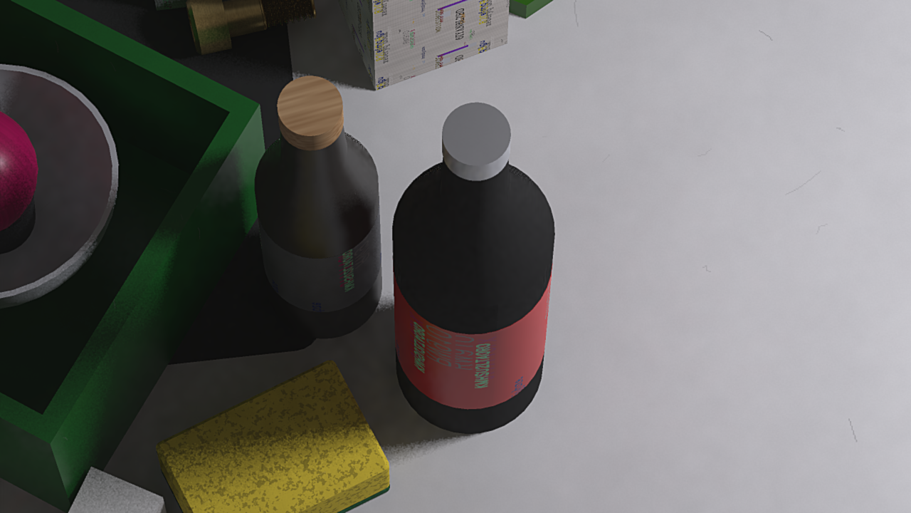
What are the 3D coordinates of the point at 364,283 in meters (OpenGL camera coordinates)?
(-0.046, -0.014, -1.736)

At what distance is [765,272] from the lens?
1.802m

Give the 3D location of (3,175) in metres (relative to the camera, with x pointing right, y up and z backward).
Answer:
(-0.218, 0.039, -1.666)

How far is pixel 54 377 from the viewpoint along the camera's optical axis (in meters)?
1.772

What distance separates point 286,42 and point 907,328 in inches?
14.26

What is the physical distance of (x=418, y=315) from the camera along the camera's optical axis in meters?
1.633

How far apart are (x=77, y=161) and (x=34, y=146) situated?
2.7 centimetres

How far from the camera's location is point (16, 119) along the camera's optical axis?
5.775 feet

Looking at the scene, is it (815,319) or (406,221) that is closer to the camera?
(406,221)

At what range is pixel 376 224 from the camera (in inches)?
66.54

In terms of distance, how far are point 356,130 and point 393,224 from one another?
0.229 metres

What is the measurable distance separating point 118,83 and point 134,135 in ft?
0.206

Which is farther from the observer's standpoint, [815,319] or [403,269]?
[815,319]

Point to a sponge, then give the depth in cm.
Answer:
[280,452], 172.2 cm

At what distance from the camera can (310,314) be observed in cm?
175.2

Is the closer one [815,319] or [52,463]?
[52,463]

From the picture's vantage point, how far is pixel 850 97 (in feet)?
6.031

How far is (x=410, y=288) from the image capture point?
1.612 meters
